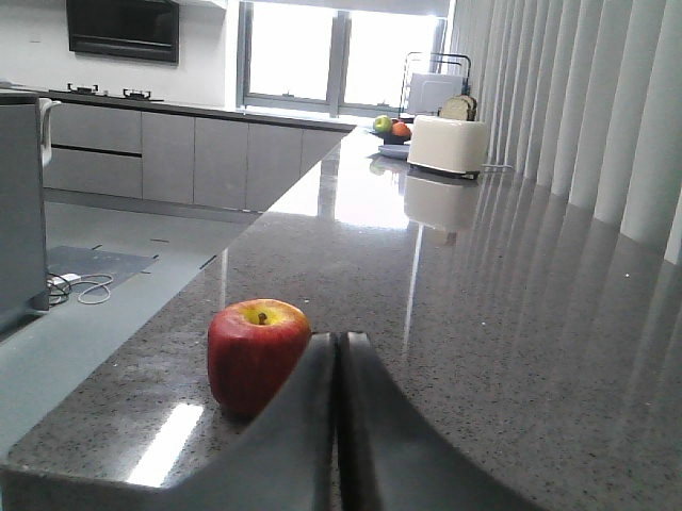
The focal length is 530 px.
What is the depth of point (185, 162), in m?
3.826
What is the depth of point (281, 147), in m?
3.739
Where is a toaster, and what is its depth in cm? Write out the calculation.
Location: (451, 146)
Endpoints: (411, 139), (485, 151)
Apparent span = √((485 - 411)² + (151 - 139)²) = 75 px
Actual span ≈ 21.5 cm
Distance = focal length × actual span / apparent span = 530 × 21.5 / 75 = 151.9 cm
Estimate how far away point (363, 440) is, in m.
0.076
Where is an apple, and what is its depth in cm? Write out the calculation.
Location: (259, 335)
Endpoints: (219, 402), (278, 300)
Apparent span = √((278 - 219)² + (402 - 300)²) = 118 px
Actual span ≈ 7.3 cm
Distance = focal length × actual span / apparent span = 530 × 7.3 / 118 = 32.8 cm
